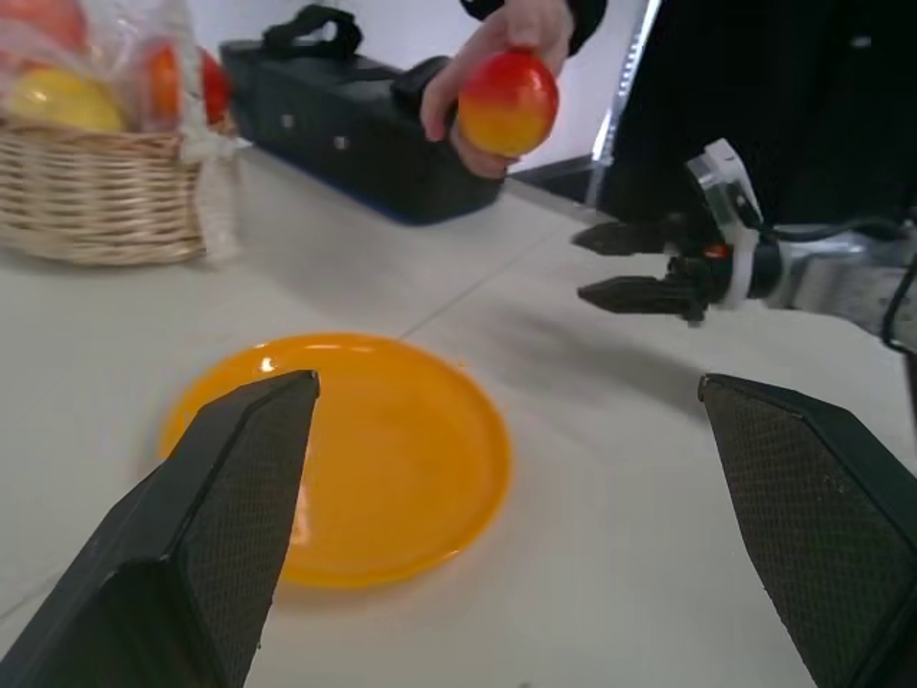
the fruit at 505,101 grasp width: 70 millimeters
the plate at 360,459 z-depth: 329 millimeters
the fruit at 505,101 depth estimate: 377 millimeters
